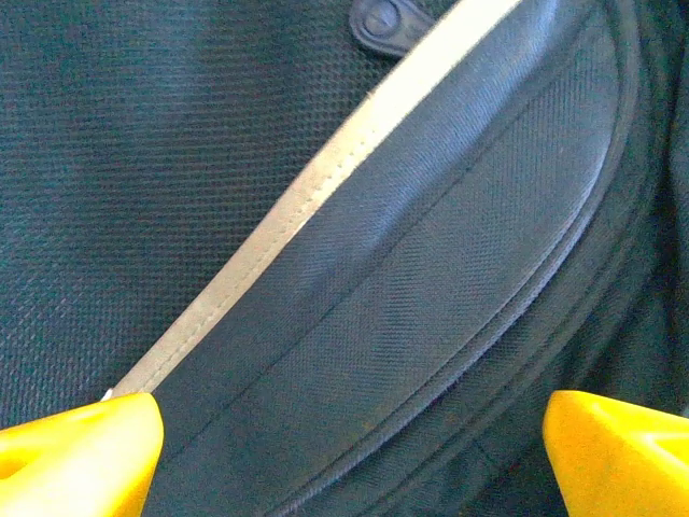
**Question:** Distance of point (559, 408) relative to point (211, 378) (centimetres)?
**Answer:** 8.5 centimetres

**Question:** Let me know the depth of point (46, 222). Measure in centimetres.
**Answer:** 11.6 centimetres

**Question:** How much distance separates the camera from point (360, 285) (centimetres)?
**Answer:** 10.9 centimetres

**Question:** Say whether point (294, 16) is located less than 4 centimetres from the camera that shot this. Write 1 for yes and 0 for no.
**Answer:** 0

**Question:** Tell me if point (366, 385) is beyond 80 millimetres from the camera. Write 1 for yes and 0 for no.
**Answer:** 1

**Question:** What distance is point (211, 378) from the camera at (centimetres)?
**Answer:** 11.4 centimetres

